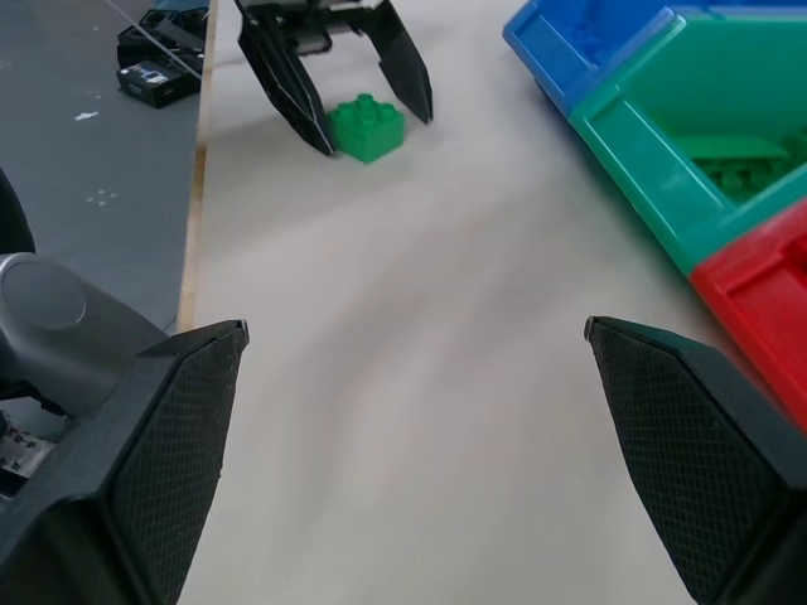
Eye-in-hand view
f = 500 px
> To slide the green block near (368, 129) toward the red block near (752, 284), which way should I push it, left or right, from the camera's view?
Right
> Assuming identical actual sizes, which would cover more pixels: the red block near (752, 284) or the green block near (368, 129)?
The red block
> Comparing closeness to the camera, which of these claims is a mistake: the green block near (368, 129) is nearer or the red block near (752, 284) is nearer?
The green block is nearer
> If you stood in front of the camera, facing it, which way, right or left, would you turn your head to look straight at the red block near (752, 284)?
Left
